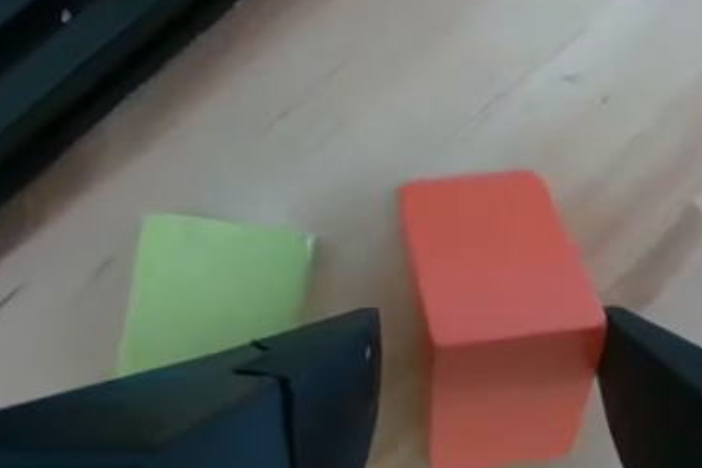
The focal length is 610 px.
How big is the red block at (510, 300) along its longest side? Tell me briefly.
About 0.055 meters.
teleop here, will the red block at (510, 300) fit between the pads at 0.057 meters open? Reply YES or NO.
YES
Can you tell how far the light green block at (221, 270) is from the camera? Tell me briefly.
0.102 meters from the camera.
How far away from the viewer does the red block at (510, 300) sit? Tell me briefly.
Looks like 0.104 meters.
